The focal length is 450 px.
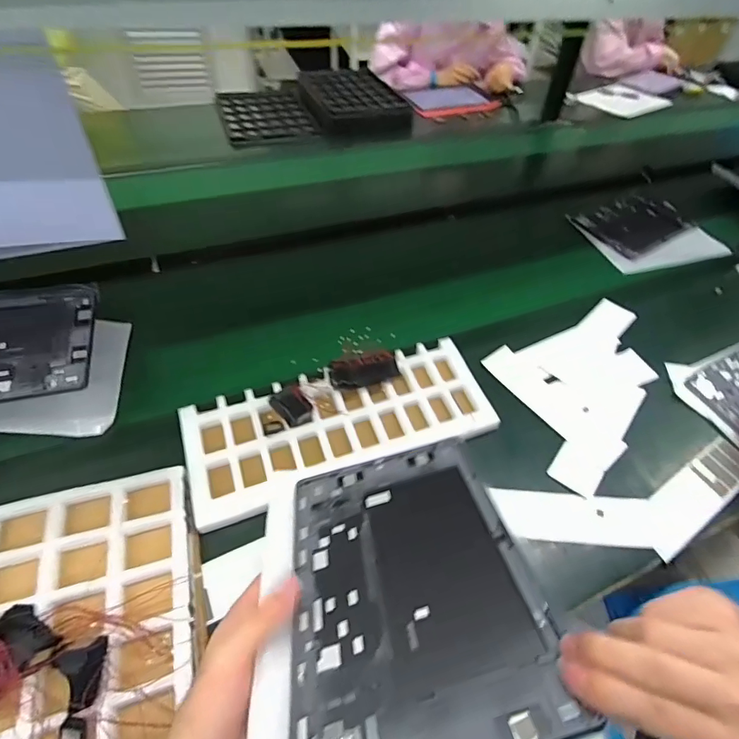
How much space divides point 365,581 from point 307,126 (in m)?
1.130

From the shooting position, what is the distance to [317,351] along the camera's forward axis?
0.795m

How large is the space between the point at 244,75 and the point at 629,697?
2.713 meters

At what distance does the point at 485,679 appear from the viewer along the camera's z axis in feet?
0.850

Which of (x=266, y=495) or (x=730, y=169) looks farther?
(x=730, y=169)

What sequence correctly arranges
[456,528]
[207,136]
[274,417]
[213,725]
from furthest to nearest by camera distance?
[207,136], [274,417], [456,528], [213,725]

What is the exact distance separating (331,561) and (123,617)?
21.0 cm

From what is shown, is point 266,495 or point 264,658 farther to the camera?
point 266,495

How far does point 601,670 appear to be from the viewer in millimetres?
231

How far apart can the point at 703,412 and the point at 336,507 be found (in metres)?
0.547

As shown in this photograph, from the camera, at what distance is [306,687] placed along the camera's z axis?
280 millimetres

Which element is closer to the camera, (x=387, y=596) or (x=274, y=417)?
(x=387, y=596)

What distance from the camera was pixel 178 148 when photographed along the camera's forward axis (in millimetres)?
1028

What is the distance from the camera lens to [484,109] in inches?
47.94

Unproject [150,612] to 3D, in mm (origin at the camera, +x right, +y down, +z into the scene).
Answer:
(-196, 218, 422)

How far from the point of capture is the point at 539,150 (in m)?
1.273

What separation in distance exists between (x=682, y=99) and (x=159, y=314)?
170.6 centimetres

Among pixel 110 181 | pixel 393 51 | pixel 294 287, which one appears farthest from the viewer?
pixel 393 51

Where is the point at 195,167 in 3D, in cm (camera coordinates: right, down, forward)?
(-39.6, -46.4, 103.9)

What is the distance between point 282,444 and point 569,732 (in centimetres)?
39.0

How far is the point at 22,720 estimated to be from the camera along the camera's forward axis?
0.375 metres

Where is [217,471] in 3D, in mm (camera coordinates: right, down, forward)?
(-174, 117, 530)

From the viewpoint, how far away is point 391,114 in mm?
1125
